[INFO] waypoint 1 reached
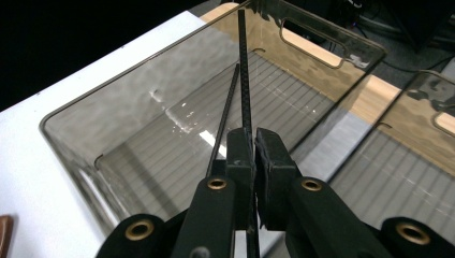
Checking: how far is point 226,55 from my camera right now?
approximately 11.5 inches

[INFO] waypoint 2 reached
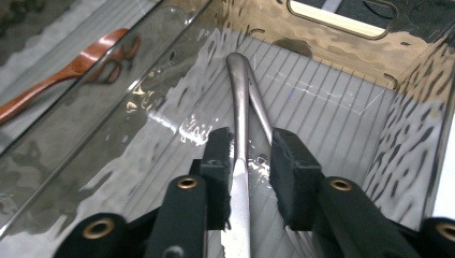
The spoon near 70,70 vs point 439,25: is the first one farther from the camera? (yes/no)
yes

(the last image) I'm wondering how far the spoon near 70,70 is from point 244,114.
approximately 6.7 inches

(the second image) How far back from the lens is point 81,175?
approximately 4.9 inches

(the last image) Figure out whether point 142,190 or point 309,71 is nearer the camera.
point 142,190

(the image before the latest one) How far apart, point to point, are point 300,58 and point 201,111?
approximately 5.4 inches

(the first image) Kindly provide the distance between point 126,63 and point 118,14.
approximately 9.8 inches

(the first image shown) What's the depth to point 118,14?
approximately 19.5 inches

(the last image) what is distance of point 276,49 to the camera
approximately 9.1 inches

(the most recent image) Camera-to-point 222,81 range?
approximately 8.6 inches

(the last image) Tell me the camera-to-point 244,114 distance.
approximately 7.6 inches

